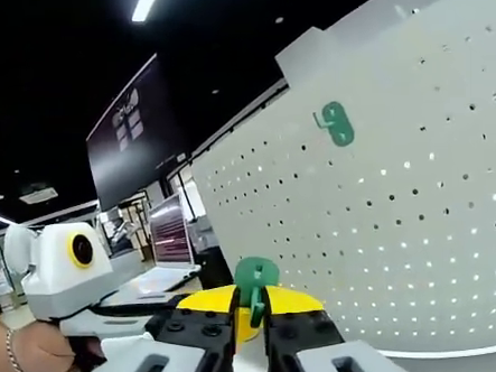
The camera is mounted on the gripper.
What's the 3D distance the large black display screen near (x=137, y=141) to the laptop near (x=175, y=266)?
~44.3 cm
